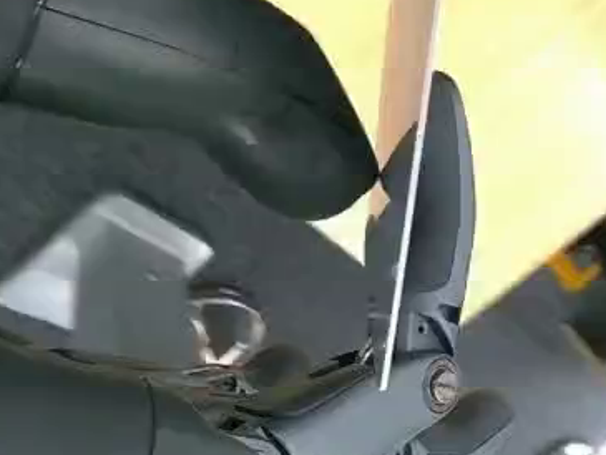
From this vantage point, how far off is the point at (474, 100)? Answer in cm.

41 cm

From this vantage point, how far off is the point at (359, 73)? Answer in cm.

37 cm

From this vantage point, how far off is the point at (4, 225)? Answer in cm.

129 cm

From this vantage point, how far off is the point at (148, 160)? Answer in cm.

131 cm

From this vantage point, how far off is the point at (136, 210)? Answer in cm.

134 cm

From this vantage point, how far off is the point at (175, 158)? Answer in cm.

133 cm

